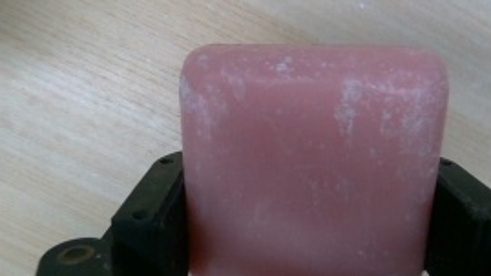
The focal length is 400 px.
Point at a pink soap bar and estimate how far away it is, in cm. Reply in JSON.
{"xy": [313, 121], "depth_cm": 7.1}
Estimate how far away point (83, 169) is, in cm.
14.0
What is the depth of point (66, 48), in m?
0.13
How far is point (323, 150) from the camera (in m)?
0.07
